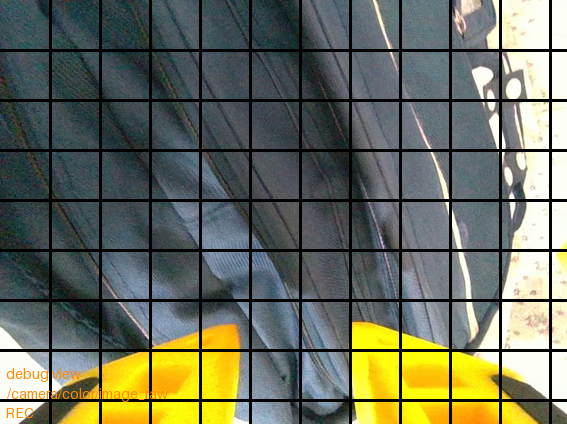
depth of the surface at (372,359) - 3 inches
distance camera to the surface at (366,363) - 3 inches
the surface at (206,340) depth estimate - 3 inches
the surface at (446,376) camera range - 3 inches
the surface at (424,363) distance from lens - 3 inches
